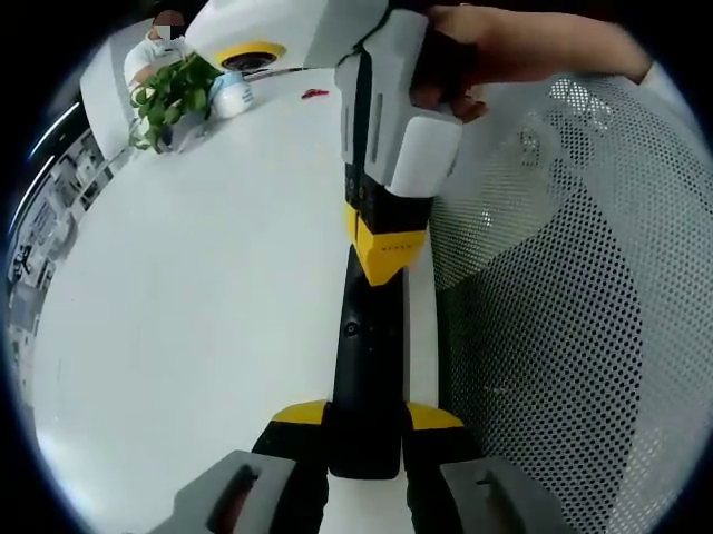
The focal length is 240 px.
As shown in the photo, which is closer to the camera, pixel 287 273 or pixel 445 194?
pixel 287 273

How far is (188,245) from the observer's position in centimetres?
19.1

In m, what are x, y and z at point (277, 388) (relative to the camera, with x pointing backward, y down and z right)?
(-0.129, 0.064, -0.057)

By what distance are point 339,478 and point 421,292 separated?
0.440 ft

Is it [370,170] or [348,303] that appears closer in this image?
[370,170]

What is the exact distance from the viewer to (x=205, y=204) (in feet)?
0.736

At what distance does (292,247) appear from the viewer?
18.5cm

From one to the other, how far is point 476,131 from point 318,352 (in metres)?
0.227

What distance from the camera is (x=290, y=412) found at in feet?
0.297

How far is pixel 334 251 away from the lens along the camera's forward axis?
182mm

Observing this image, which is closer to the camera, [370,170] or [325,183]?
[370,170]

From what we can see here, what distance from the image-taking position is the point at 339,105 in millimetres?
385

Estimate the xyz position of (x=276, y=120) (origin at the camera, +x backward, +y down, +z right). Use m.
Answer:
(-0.355, -0.328, -0.183)

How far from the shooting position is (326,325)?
15.1 cm

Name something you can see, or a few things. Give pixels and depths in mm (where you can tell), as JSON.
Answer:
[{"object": "long black remote", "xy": [368, 367], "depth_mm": 110}, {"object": "potted plant", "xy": [169, 100]}, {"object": "white table", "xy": [201, 289], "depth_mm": 165}]

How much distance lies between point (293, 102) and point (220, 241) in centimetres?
46.8

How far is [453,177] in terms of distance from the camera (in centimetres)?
19.6

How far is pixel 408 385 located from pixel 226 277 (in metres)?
0.162
